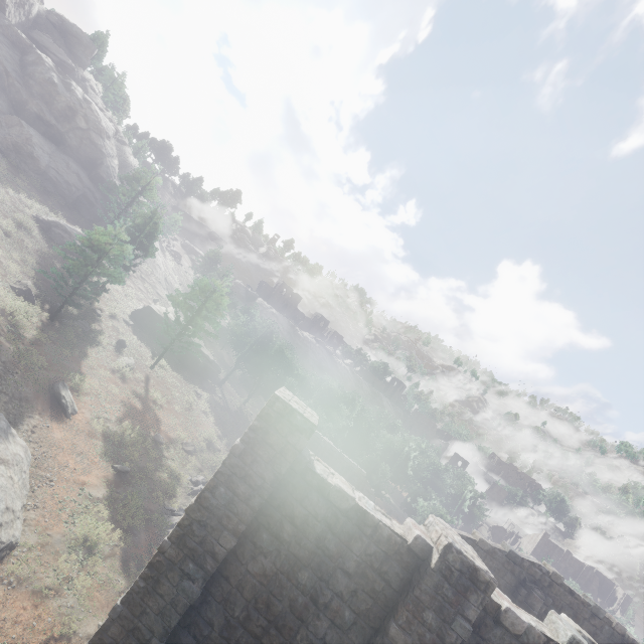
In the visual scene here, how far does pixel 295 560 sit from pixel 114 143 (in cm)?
6517

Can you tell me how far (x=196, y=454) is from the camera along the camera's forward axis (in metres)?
27.5

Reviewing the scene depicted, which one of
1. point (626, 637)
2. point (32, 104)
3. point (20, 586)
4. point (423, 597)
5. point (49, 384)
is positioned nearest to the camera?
point (423, 597)

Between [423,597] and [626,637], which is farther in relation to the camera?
[626,637]

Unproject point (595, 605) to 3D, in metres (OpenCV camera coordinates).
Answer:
(13.00, 13.48, 15.33)

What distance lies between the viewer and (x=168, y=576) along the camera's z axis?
715 centimetres

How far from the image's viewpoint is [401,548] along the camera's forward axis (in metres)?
7.35

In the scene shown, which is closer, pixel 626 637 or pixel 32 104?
pixel 626 637

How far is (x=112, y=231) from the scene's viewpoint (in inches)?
939

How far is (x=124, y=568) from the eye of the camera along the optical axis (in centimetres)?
1555

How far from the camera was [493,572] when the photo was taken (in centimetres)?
1571

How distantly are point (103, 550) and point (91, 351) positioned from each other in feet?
52.9

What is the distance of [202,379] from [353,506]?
38941 millimetres

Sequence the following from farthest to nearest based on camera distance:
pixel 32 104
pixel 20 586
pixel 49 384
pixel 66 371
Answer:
pixel 32 104 > pixel 66 371 > pixel 49 384 > pixel 20 586

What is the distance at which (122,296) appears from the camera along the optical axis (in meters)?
38.9

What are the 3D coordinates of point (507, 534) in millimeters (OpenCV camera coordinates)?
(40828, 46803, 70812)

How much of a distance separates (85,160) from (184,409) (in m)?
39.6

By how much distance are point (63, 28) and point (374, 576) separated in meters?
83.8

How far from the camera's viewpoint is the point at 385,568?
7.31 meters

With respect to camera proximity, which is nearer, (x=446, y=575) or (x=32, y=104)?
(x=446, y=575)

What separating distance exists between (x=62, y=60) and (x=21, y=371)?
187ft

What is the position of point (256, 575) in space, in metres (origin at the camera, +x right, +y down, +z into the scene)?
(-1.52, 5.85, 7.44)

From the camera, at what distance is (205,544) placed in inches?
283
